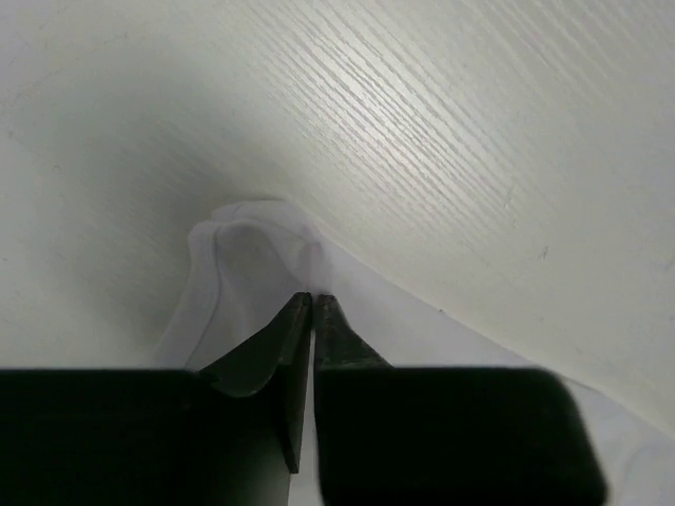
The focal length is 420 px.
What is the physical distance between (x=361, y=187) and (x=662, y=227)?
139 mm

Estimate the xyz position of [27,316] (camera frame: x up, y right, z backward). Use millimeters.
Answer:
(-24, -124, -168)

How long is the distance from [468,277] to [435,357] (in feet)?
0.13

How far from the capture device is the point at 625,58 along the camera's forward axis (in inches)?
6.37

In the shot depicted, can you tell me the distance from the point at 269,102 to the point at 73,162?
7.7 centimetres

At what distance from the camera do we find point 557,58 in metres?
0.16

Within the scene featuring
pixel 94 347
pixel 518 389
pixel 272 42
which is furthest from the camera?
pixel 94 347

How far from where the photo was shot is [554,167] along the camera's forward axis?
171 mm

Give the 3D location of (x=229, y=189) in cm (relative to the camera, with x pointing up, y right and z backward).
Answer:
(2.6, -3.9, -16.1)

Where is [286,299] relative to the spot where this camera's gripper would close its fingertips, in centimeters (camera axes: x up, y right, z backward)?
(-0.1, -1.3, -2.5)

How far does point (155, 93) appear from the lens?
0.15 meters

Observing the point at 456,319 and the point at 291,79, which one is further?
the point at 456,319

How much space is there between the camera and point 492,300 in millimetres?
185

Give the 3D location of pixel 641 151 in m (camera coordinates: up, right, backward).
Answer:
(0.045, 0.132, -0.173)

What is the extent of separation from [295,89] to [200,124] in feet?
0.12

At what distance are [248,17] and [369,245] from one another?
9.6cm

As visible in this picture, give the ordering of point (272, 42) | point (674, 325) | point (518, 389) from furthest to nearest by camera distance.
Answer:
point (674, 325)
point (272, 42)
point (518, 389)

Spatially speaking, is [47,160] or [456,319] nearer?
[47,160]

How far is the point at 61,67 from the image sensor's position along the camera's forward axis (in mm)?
145

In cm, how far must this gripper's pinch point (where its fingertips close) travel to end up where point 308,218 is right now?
3.7

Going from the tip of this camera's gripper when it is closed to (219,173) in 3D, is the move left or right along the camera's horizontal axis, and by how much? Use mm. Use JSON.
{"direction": "left", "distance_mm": 37}

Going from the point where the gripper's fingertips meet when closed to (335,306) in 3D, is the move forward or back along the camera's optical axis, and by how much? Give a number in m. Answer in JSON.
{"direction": "back", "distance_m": 0.021}

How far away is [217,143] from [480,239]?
11.5cm

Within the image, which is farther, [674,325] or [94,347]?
[674,325]

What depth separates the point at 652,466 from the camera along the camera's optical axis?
8.73 inches

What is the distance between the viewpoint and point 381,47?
15.3 centimetres

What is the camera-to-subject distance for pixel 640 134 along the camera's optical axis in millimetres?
171
